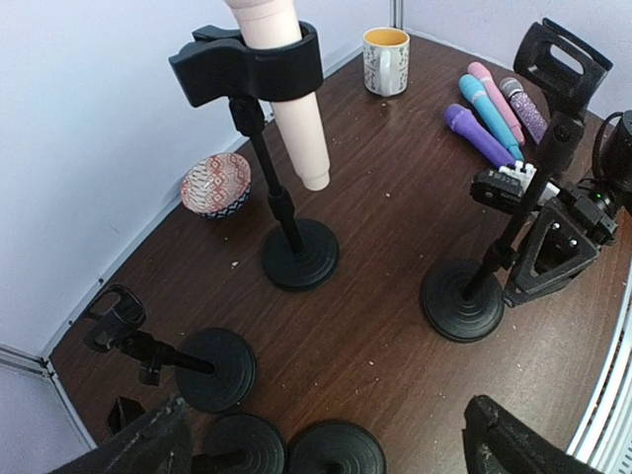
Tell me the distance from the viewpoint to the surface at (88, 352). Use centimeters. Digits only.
42.9
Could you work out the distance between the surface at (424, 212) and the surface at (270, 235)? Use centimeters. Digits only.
22.9
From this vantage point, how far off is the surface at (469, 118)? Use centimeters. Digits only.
51.1
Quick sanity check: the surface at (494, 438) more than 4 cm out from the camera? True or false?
True
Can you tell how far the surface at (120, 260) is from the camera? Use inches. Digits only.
20.2
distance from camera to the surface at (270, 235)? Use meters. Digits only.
0.473
